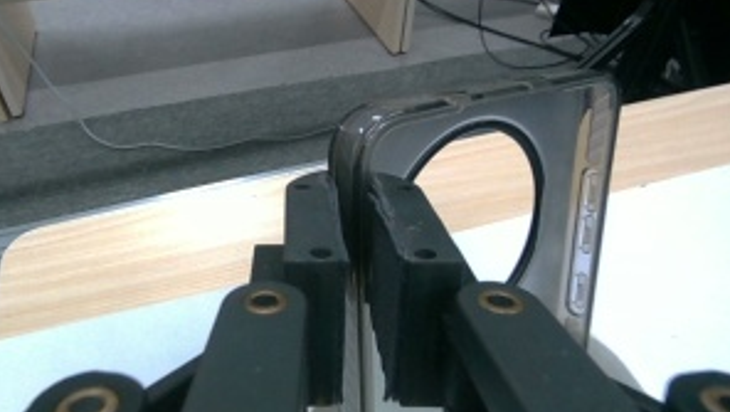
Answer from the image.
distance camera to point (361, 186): 11.2 centimeters
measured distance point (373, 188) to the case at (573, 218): 8.8 centimeters
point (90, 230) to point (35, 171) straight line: 116.3 centimeters
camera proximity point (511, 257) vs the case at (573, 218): the case at (573, 218)
